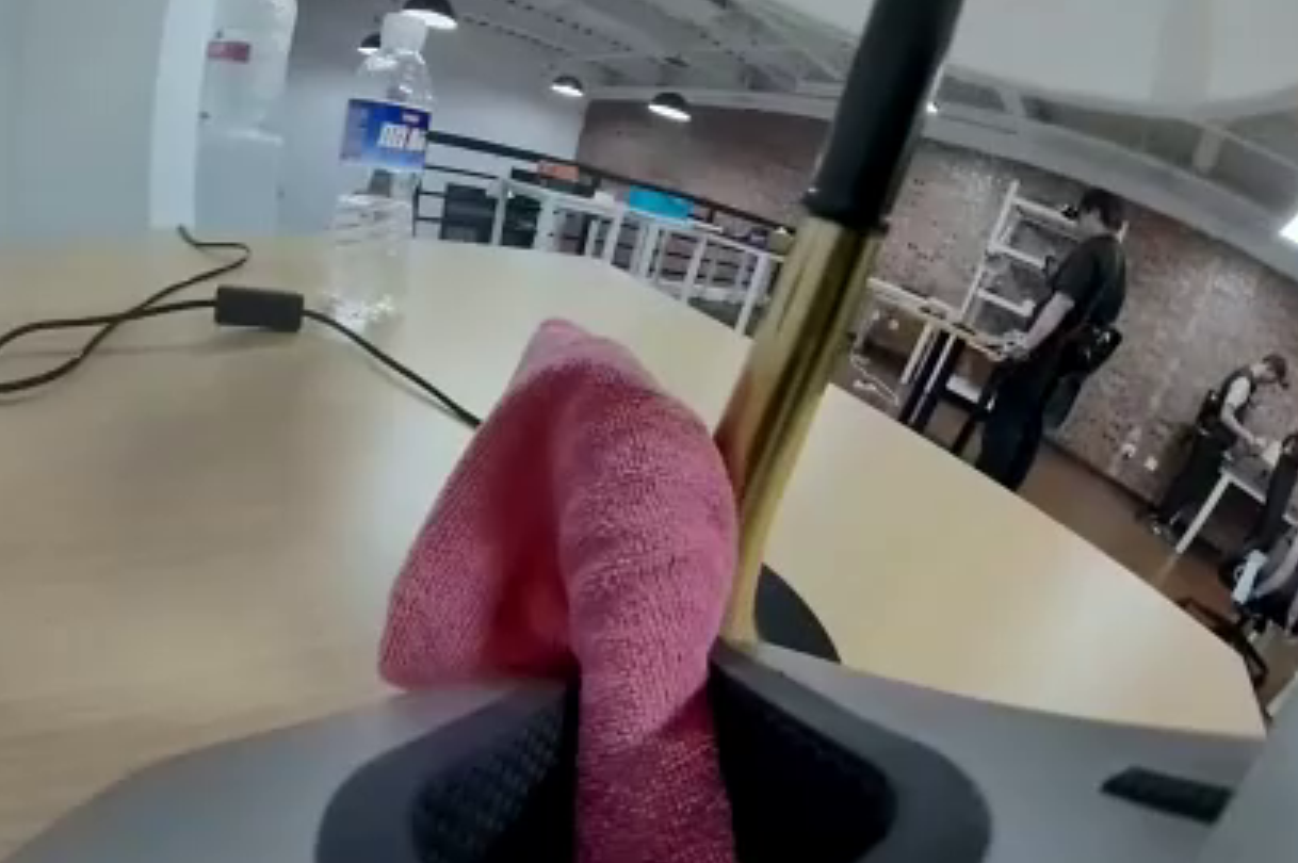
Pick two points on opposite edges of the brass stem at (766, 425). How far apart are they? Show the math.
Real span: about 1.9 cm
Endpoints: (723, 412), (805, 438)
Span in the image = sqrt((805 - 723)^2 + (438 - 412)^2) = 86 px
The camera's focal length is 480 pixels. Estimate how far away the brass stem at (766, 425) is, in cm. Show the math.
Depth = focal length * real span / span in the image = 480 * 1.9 / 86 = 10.6 cm
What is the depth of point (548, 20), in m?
4.63
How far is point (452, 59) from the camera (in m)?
4.48
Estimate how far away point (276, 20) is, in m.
1.01
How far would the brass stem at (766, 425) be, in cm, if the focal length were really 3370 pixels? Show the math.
Depth = focal length * real span / span in the image = 3370 * 1.9 / 86 = 74.5 cm
